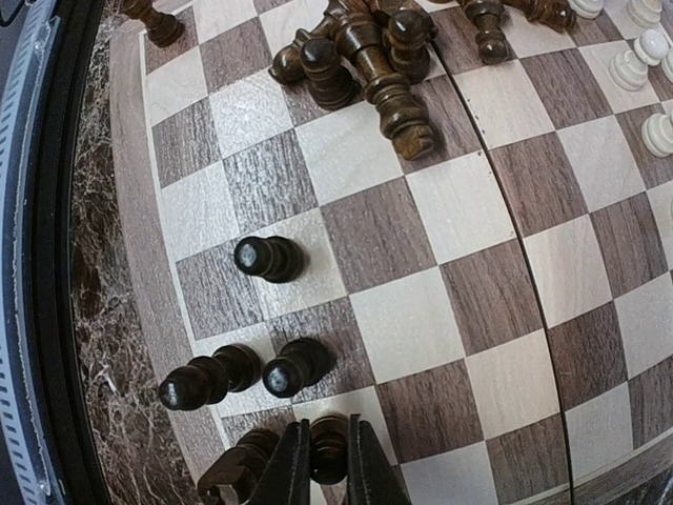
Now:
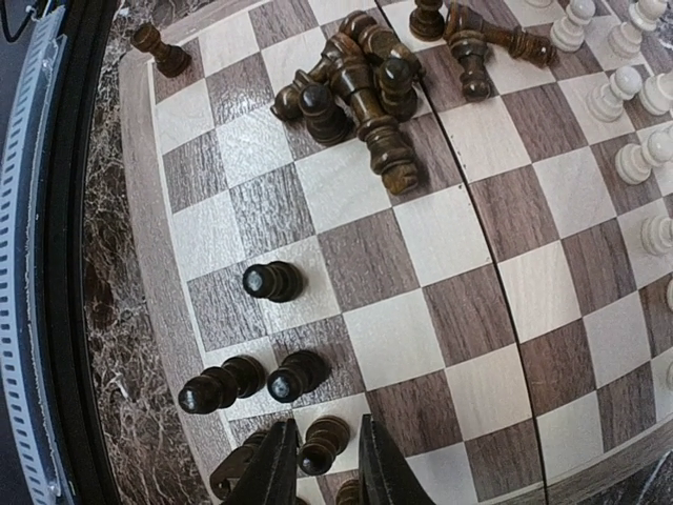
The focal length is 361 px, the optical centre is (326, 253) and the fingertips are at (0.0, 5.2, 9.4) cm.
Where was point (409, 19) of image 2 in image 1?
out of view
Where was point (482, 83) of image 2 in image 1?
[500, 43]
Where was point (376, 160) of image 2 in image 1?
[387, 121]
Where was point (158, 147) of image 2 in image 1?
[147, 119]
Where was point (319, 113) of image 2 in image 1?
[322, 69]
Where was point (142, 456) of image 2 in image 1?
[132, 454]
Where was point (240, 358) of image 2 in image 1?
[233, 347]
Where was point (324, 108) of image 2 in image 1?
[327, 64]
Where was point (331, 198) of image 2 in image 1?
[336, 166]
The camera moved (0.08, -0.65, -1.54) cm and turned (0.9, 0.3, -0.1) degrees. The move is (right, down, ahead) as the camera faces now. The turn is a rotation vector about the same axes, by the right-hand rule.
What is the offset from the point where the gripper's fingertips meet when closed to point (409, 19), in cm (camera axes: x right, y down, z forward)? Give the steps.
Same point in image 1: out of view, so can't triangulate
Estimated depth ≈ 12.7 cm
Right of the camera ≈ 3.5 cm
Down from the camera ≈ -9.8 cm
Offset = (right, down, depth) - fingertips = (3.5, -9.8, 12.7) - (0.0, 5.2, 9.4) = (3.5, -15.0, 3.3) cm
Would the fingertips close on that exact spot? no
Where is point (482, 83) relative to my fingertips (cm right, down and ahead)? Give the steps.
Same point in image 1: (500, 43)
Lens distortion: too large to triangulate
Estimated depth ≈ 11.5 cm
Right of the camera ≈ 5.8 cm
Down from the camera ≈ -6.3 cm
Offset = (right, down, depth) - fingertips = (5.8, -6.3, 11.5) - (0.0, 5.2, 9.4) = (5.8, -11.5, 2.1) cm
Would the fingertips close on that exact spot? no
